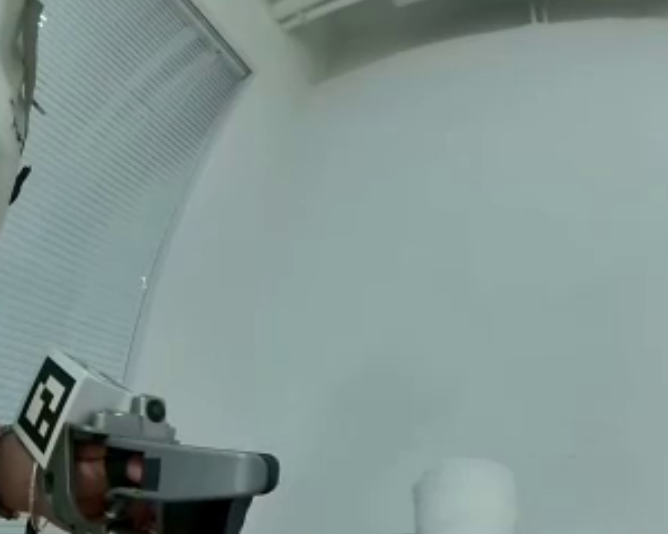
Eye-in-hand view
### Relative to the camera, is the surface at (544,477) nearer than the surface at (255,235)? True or false?
true

### The surface at (246,168) or the surface at (573,86), which one's closer?
the surface at (573,86)

### Of the surface at (387,409) and the surface at (530,465), which lies nearer to the camera?
the surface at (530,465)

### Please tell me the depth of the surface at (325,427) as seen from the camera. No need to be exact.
83 cm

